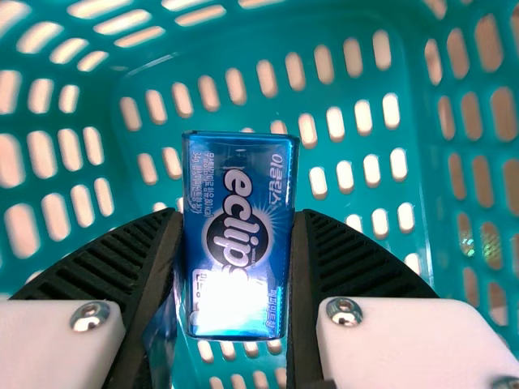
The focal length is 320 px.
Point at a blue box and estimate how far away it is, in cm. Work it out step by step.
Location: (240, 176)
Endpoints: (233, 338), (241, 133)
Size in pixels = sqrt((241 - 233)**2 + (338 - 133)**2) = 205 px
Physical size ~ 7.4 cm
Distance = focal length * physical size / size in pixels = 320 * 7.4 / 205 = 11.6 cm
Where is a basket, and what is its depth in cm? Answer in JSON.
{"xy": [397, 91], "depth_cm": 19.9}
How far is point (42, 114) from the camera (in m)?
0.156
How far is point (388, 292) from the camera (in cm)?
7.9
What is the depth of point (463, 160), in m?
0.169
